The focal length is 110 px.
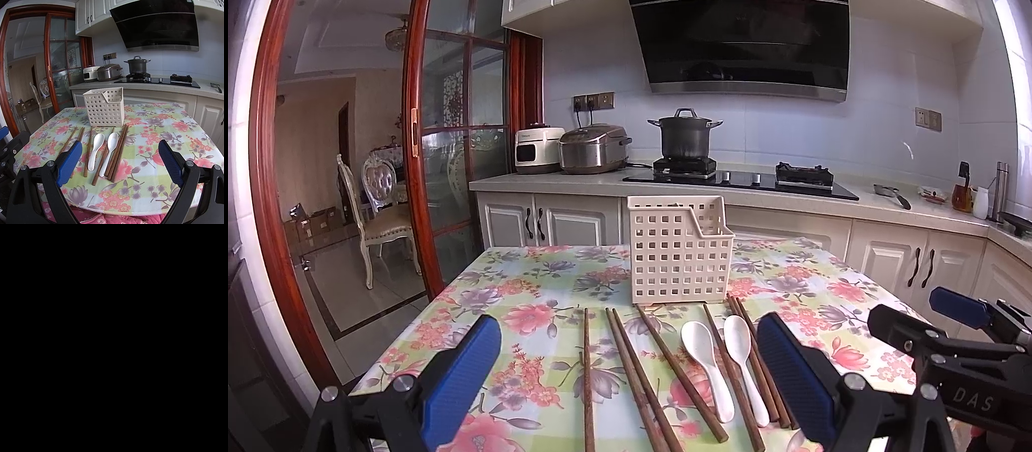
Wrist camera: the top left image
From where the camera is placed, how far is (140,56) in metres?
1.248

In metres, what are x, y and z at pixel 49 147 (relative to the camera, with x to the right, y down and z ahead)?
(-0.246, 0.135, 0.347)

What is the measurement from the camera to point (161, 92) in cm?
73.7

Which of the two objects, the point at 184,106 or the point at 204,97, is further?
the point at 184,106

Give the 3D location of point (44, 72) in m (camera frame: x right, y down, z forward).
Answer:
(-3.146, -1.814, 3.978)

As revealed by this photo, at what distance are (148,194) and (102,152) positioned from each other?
0.593ft

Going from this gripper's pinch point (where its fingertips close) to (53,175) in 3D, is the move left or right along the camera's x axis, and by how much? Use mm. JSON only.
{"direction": "left", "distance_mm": 56}

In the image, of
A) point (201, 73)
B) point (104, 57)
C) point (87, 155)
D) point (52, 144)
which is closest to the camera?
point (87, 155)

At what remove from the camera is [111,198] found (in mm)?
169

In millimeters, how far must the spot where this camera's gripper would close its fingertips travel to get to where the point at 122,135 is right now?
249

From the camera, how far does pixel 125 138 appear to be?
0.357 meters

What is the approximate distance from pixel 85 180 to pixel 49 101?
2.861m

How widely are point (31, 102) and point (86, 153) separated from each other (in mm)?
6015

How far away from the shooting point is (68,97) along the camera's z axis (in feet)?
5.463

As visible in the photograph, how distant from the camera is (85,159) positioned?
0.286 metres

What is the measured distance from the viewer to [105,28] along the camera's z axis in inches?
49.46

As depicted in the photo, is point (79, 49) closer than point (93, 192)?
No

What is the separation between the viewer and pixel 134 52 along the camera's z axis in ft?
4.164

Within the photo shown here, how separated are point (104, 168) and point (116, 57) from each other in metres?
1.564

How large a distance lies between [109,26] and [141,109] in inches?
53.32

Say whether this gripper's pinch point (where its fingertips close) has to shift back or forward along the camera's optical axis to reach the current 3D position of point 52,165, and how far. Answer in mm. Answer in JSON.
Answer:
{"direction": "back", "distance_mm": 62}

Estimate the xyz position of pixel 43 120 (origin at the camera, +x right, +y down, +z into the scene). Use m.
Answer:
(-1.814, 0.222, 2.381)

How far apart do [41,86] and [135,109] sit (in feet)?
11.391

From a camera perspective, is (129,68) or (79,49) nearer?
(129,68)

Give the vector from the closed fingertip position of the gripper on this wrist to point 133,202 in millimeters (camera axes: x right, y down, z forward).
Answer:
(28, 143, 25)

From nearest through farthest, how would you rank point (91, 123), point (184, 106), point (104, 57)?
1. point (91, 123)
2. point (184, 106)
3. point (104, 57)

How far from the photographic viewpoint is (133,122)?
18.04 inches
